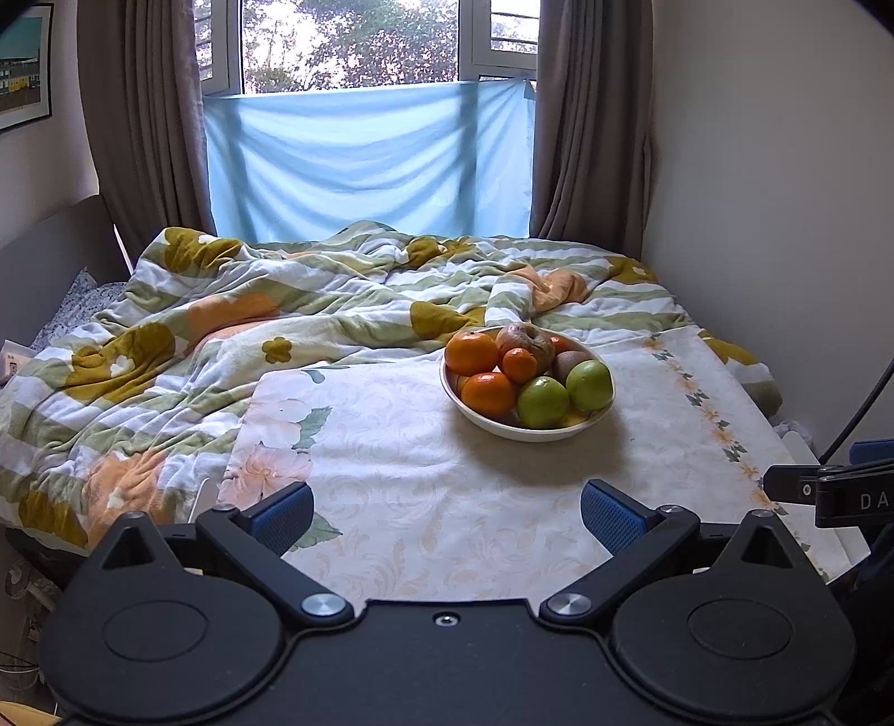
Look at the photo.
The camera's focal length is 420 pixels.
Q1. Can you confirm whether the small orange @ [489, 394] is wider than 100 millimeters?
(A) No (B) Yes
A1. A

Q2. Could you work out how the kiwi @ [563, 369] must move to reach the small orange @ [489, 394], in terms of the camera's left/right, up/down and forward/back?
(A) left 86 millimeters, up 27 millimeters, back 42 millimeters (B) right 86 millimeters, down 27 millimeters, back 42 millimeters (C) left 86 millimeters, down 27 millimeters, back 42 millimeters (D) right 86 millimeters, up 27 millimeters, back 42 millimeters
A2. C

